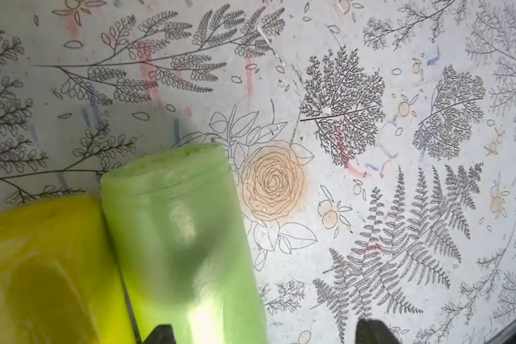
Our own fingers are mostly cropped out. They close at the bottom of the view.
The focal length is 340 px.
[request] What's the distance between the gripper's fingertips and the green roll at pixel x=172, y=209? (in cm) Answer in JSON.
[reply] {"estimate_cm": 4.8}
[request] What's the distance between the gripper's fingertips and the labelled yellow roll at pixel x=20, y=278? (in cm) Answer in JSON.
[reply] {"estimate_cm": 7.0}
